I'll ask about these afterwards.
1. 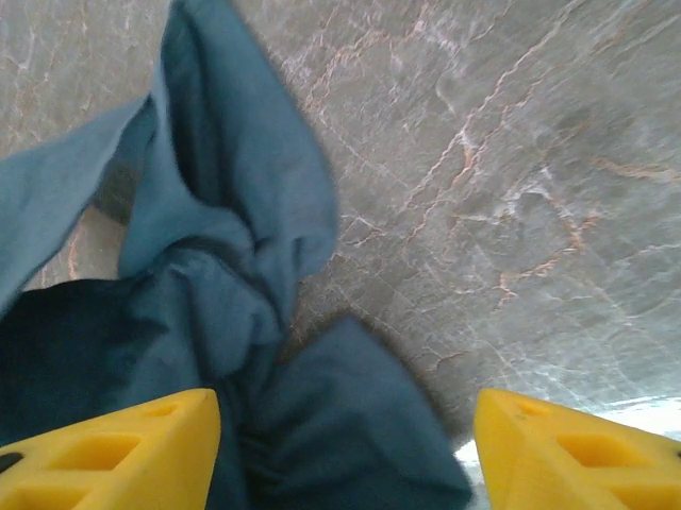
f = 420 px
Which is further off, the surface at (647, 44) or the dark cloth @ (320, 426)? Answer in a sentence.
Between the surface at (647, 44) and the dark cloth @ (320, 426), the object deeper in the scene is the dark cloth @ (320, 426).

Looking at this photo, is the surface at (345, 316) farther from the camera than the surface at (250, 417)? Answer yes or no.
No.

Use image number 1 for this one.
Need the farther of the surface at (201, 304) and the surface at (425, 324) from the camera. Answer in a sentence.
Depth comparison of the surface at (201, 304) and the surface at (425, 324): the farther is the surface at (201, 304).

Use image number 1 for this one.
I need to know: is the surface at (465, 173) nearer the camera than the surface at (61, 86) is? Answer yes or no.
Yes.

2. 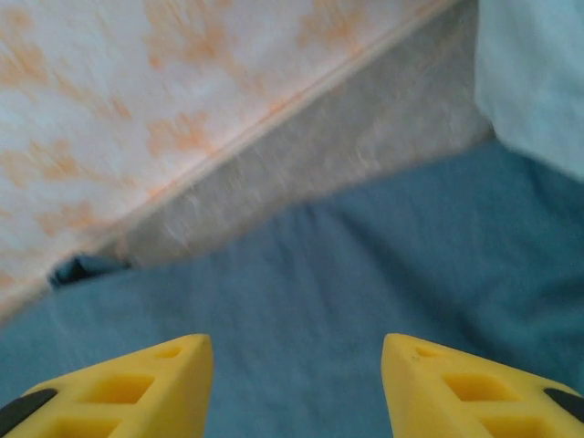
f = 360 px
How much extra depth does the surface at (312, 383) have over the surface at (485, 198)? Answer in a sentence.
Along the optical axis, the surface at (312, 383) is offset behind the surface at (485, 198) by 3.6 cm.

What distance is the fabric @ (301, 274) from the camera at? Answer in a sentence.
The range from the camera to the fabric @ (301, 274) is 26.1 cm.

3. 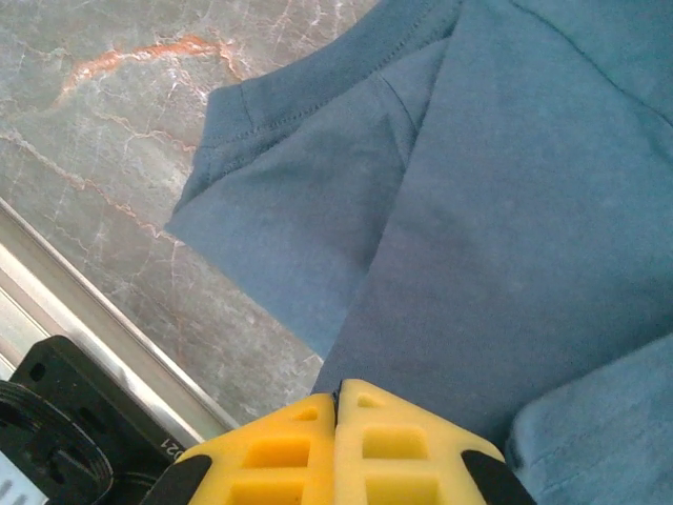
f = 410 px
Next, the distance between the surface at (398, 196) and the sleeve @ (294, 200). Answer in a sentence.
The segment joining the surface at (398, 196) and the sleeve @ (294, 200) has a length of 3.6 cm.

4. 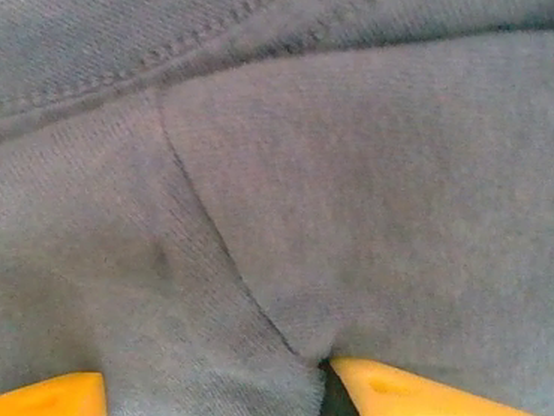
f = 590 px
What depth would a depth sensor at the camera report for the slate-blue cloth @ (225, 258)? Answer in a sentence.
The slate-blue cloth @ (225, 258) lies at roughly 8.3 cm from the camera.

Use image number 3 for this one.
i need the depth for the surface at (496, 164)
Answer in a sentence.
The estimated depth of the surface at (496, 164) from the camera is 13.8 cm.

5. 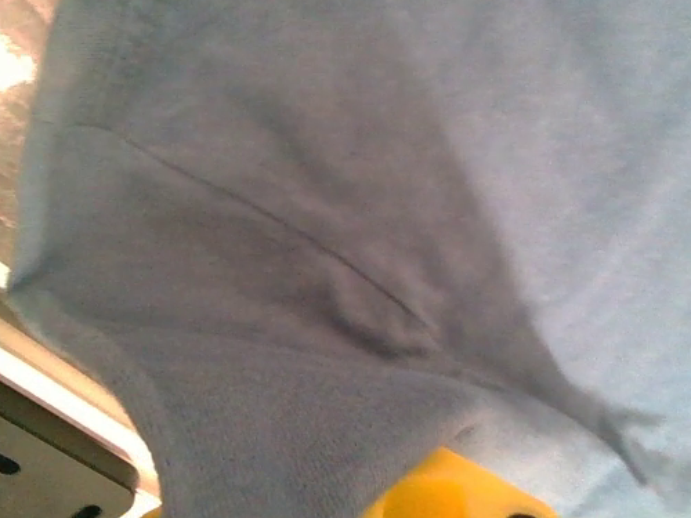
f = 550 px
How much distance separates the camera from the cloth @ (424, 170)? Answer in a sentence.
From the viewpoint of this photo, the cloth @ (424, 170) is 14.4 cm away.

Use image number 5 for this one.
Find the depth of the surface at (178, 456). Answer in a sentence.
The distance between the camera and the surface at (178, 456) comes out to 6.8 cm.

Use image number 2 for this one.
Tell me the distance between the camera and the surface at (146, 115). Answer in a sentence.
The distance between the lens and the surface at (146, 115) is 24.1 cm.

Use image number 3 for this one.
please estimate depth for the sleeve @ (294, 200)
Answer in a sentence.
The depth of the sleeve @ (294, 200) is 14.8 cm.

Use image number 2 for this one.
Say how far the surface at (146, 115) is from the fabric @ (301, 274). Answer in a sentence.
The Euclidean distance from the surface at (146, 115) to the fabric @ (301, 274) measures 15.4 cm.

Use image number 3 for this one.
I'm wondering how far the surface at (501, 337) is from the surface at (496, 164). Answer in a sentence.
The estimated distance from the surface at (501, 337) to the surface at (496, 164) is 6.1 cm.

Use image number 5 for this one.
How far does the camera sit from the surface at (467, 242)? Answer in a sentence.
Seen from the camera, the surface at (467, 242) lies at a depth of 15.8 cm.

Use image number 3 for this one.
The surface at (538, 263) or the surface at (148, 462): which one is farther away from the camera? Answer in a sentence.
Ranking the surface at (538, 263) and the surface at (148, 462) by depth, the farther comes out as the surface at (148, 462).

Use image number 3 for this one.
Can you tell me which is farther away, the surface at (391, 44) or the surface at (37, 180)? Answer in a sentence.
Between the surface at (37, 180) and the surface at (391, 44), the one that lies farther from the camera is the surface at (37, 180).

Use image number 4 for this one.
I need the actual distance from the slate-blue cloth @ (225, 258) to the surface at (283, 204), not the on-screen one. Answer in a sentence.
The real-world distance between the slate-blue cloth @ (225, 258) and the surface at (283, 204) is approximately 1.1 cm.

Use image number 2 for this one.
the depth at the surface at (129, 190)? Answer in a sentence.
The surface at (129, 190) sits 31.5 cm from the camera.

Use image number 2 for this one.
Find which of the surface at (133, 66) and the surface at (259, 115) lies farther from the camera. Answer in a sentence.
Between the surface at (133, 66) and the surface at (259, 115), the object deeper in the scene is the surface at (259, 115).

